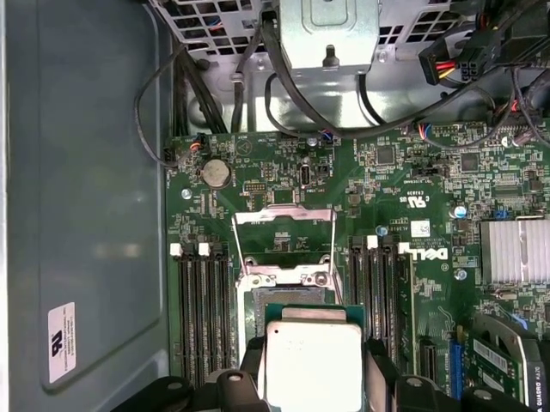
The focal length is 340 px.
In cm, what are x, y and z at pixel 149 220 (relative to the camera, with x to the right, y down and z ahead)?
(-8.6, 0.5, 23.6)

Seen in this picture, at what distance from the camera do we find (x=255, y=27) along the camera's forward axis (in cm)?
22.5

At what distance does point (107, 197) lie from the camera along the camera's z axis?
0.18 m

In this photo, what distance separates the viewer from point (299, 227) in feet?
0.81

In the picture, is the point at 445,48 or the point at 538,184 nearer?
the point at 445,48

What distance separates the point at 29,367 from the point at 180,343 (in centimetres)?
12.8

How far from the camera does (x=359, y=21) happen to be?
166 millimetres

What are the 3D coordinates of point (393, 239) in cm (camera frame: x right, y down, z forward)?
(8.1, 1.8, 22.8)

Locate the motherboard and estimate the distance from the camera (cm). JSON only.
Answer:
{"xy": [412, 172], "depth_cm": 24.1}

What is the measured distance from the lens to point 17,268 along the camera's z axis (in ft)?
0.41

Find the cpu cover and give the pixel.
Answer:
(284,212)

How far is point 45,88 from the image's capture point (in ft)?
0.46

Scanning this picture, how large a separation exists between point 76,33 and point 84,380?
0.17 meters

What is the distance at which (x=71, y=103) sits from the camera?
0.518 ft

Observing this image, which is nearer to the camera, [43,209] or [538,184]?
[43,209]

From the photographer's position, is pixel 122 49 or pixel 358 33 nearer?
pixel 358 33

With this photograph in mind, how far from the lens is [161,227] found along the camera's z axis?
25.1cm

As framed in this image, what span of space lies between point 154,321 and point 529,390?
0.22 meters

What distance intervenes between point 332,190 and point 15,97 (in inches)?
7.31
